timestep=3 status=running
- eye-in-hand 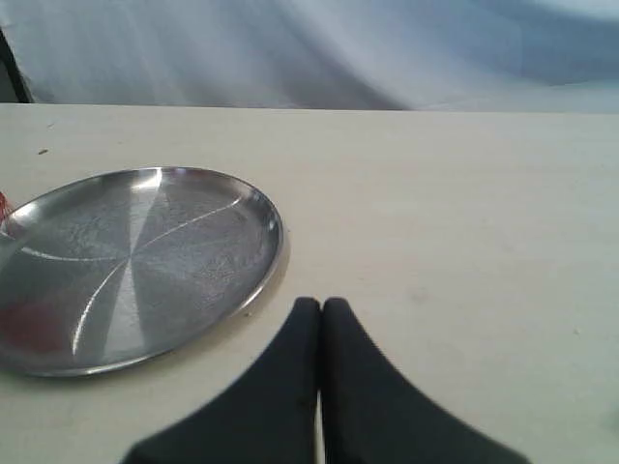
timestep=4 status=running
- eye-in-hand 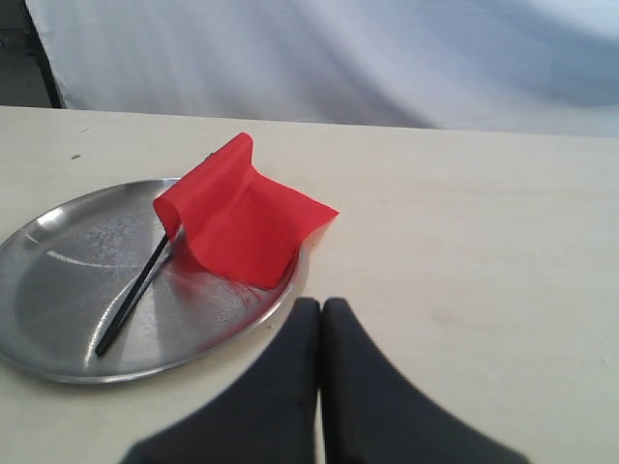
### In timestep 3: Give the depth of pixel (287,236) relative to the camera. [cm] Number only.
43.7

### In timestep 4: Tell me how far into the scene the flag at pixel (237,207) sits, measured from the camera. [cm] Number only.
47.2

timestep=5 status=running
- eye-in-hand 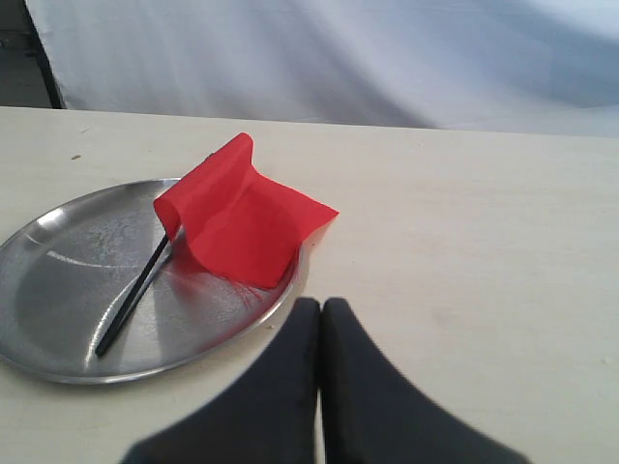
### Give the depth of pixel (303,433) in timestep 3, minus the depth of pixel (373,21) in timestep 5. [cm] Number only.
-96.7

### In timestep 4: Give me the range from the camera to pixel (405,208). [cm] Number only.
50.1

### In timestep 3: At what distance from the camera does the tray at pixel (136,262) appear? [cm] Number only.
40.6

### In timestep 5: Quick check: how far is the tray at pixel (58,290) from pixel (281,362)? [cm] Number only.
36.5

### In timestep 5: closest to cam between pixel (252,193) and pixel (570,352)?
pixel (570,352)

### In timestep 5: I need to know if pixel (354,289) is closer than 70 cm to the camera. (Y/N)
Y

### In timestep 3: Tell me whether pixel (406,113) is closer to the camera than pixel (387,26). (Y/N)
Y

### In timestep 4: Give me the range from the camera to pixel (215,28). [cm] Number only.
104.5

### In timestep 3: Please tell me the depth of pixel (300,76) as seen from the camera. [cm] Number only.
109.8

